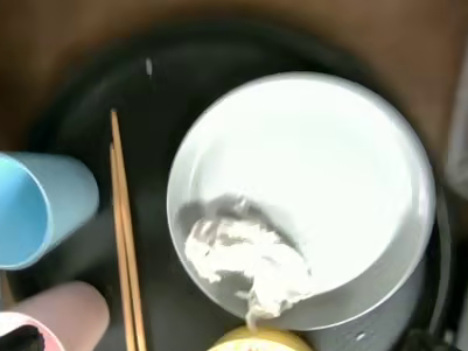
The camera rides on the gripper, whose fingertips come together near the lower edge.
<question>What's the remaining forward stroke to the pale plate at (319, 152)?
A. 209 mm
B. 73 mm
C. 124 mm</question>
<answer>A</answer>
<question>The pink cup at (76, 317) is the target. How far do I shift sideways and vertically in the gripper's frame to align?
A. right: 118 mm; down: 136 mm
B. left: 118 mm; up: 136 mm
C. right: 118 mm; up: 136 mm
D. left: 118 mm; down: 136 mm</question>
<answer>D</answer>
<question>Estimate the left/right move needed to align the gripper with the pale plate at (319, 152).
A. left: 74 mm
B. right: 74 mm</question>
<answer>B</answer>
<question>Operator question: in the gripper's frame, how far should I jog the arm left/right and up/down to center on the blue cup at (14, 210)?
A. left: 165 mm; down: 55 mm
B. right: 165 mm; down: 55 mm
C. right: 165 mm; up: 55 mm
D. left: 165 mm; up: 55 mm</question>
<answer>A</answer>
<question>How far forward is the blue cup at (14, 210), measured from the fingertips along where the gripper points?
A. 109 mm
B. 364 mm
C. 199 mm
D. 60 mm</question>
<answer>C</answer>
